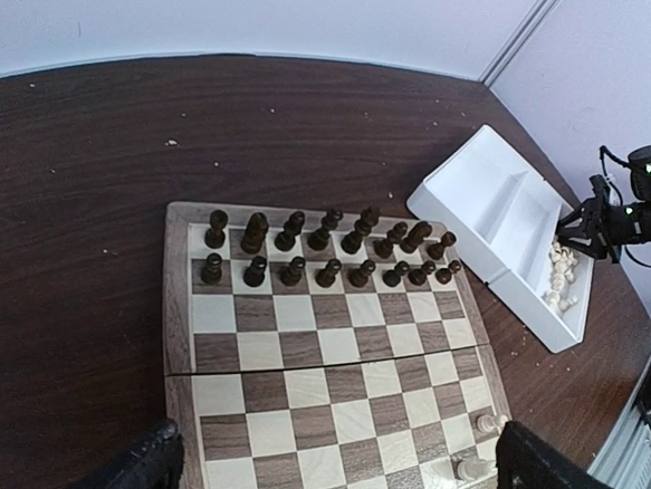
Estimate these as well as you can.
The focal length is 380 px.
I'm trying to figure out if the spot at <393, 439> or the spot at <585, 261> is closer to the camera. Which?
Pretty sure it's the spot at <393, 439>.
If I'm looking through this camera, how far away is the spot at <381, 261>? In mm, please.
The camera is 340 mm from the spot at <381, 261>.
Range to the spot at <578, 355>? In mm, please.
Roughly 412 mm from the viewpoint.
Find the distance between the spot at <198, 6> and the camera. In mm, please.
Estimated at 422 mm.
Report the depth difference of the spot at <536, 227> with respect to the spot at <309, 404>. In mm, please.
Something like 278 mm.
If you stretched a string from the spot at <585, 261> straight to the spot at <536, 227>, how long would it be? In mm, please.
Straight line: 99 mm.
